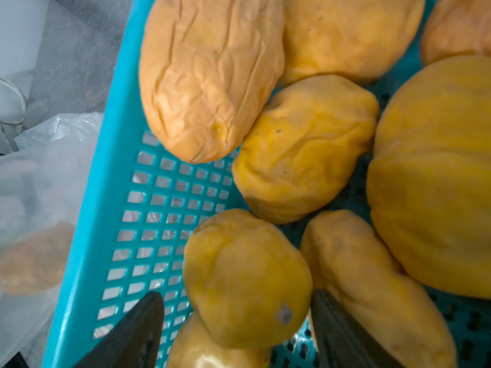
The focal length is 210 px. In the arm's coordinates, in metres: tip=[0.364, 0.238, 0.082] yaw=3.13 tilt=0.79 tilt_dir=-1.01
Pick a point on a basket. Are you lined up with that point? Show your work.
Basket: at (97, 197)
Spot straight below the gripper: (238, 300)
Gap right in the picture ≈ -0.065 m
Gap up in the picture ≈ 0.044 m
Picture right, in the arm's axes = (cos(yaw), sin(yaw)) = (cos(3.13), sin(3.13)) = (-1.000, 0.012)
Picture up, in the arm's axes = (-sin(yaw), cos(yaw)) = (-0.012, -1.000)
Move = gap right × picture right + gap up × picture up = -0.065 × (-1.000, 0.012) + 0.044 × (-0.012, -1.000) = (0.064, -0.045) m
Target = tip + move = (0.364, 0.238) + (0.064, -0.045) = (0.428, 0.193) m
Distance to move = √(0.064² + (-0.045)²) = 0.078 m
Lined up (within 0.02 m)? 0.078 ≥ 0.02, so no
